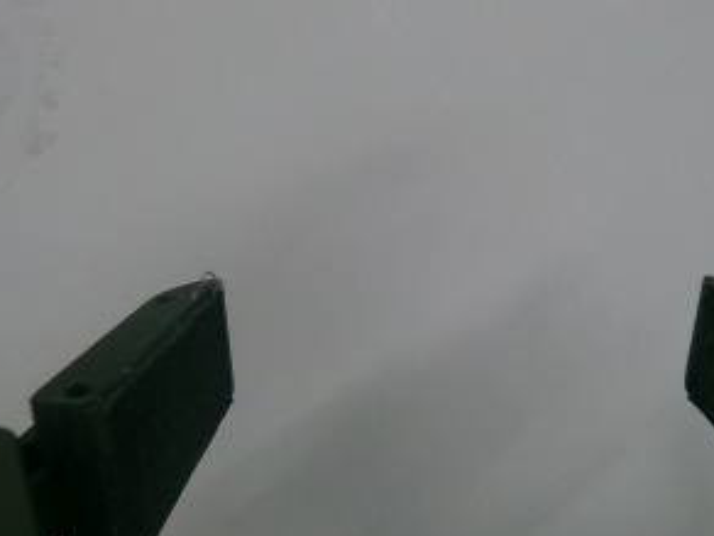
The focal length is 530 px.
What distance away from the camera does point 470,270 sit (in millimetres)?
152

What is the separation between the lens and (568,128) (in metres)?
0.17

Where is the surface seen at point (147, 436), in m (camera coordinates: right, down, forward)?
(-0.027, 0.022, 0.071)

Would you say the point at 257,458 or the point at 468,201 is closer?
the point at 257,458

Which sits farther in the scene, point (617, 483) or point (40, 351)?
point (40, 351)

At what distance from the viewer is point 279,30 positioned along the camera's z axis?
22.0 centimetres

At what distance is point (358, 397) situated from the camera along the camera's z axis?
0.14 meters

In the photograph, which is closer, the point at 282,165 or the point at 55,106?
the point at 282,165

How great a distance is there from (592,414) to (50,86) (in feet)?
0.74

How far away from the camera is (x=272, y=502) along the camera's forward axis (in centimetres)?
12.6

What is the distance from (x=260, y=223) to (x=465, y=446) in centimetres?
9.1

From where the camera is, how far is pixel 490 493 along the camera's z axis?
0.12 metres

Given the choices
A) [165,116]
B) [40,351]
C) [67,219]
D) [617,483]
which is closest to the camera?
[617,483]

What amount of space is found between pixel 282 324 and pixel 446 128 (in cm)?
8.8

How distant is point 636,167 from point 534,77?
0.171ft

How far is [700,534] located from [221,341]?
0.362 ft

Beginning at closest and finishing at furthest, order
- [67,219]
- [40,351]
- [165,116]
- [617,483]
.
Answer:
1. [617,483]
2. [40,351]
3. [67,219]
4. [165,116]

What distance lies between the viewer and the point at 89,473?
2.51 inches

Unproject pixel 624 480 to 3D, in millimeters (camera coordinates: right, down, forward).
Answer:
(62, 49, 117)

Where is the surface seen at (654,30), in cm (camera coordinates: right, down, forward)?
(11.5, -9.2, 19.5)

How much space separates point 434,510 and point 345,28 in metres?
0.18

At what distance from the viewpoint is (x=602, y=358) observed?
0.13m

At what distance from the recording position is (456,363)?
13.8cm
